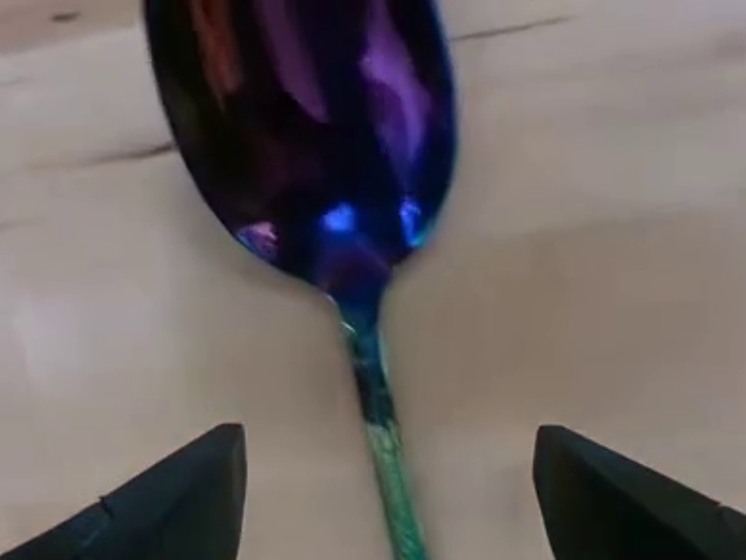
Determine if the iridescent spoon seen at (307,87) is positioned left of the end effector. yes
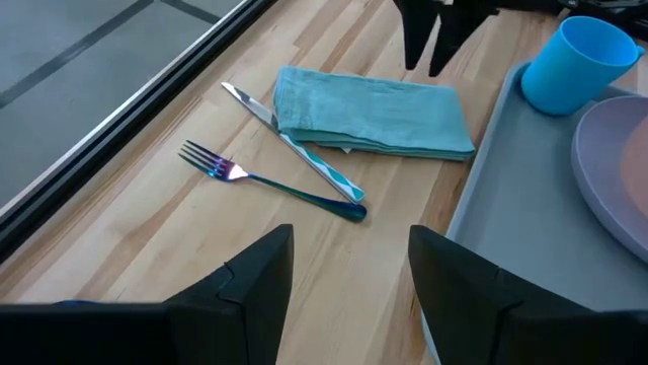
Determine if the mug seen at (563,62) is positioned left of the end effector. no
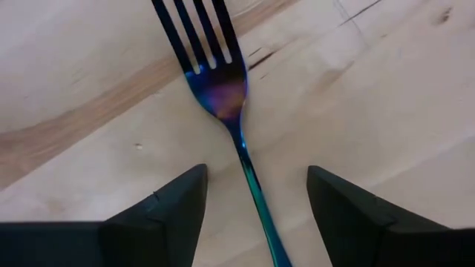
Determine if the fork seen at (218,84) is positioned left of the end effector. yes
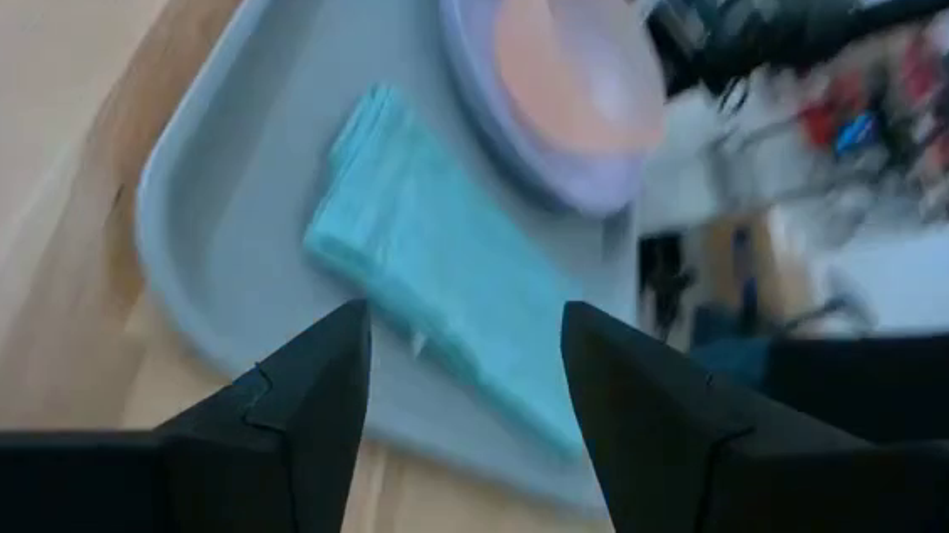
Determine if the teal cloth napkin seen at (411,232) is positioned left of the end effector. yes
